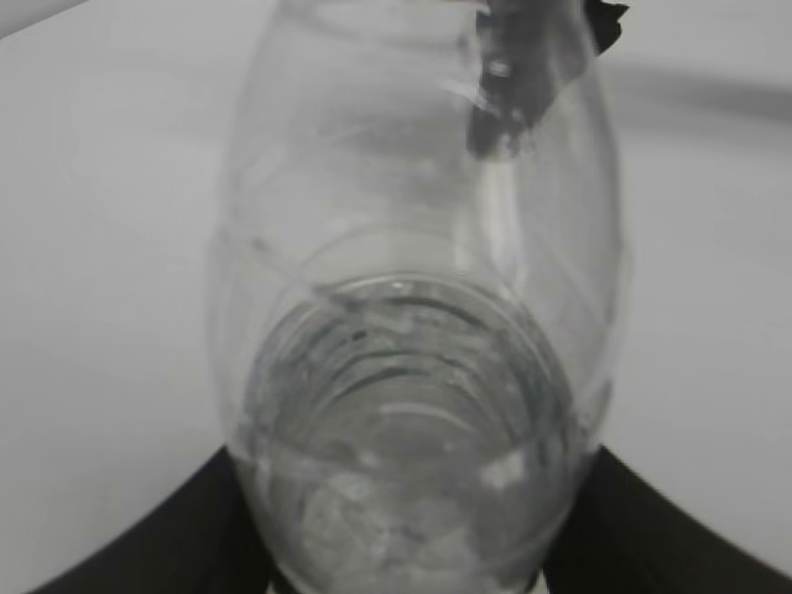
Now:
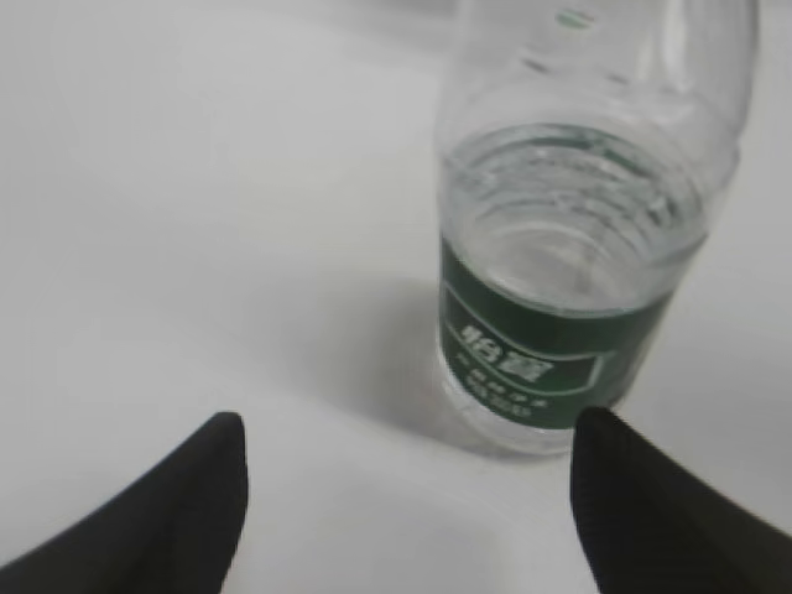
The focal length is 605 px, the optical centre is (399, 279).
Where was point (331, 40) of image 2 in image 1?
[194, 163]
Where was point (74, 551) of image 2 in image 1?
on the gripper
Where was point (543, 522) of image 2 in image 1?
out of view
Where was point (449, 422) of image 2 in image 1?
out of view
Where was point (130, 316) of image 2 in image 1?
out of view
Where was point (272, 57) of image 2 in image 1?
[122, 180]
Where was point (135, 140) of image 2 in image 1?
out of view
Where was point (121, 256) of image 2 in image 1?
out of view
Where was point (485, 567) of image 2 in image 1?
out of view
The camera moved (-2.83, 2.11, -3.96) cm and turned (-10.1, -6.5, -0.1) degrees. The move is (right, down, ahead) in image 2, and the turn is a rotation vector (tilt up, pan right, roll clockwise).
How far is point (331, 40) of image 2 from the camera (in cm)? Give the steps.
Same point in image 1: (194, 163)
Lens distortion: small
Corrected for the turn = (194, 163) rotated by (10.1, 6.5, 0.1) degrees = (260, 53)
Parallax in x = 260 - 331 = -71 px
Pixels from centre = 260 - 399 = -139 px
Depth = (focal length × move right - pixels from centre × move ahead) / parallax = (605 × (-2.83) - (-139) × (-3.96)) / (-71) = (-1712.15 - 550.44) / (-71) = -2262.59 / (-71) = 31.9 cm
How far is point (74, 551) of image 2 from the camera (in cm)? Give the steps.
Same point in image 1: it moves with the camera, so can't triangulate
Depth ≈ 7.4 cm
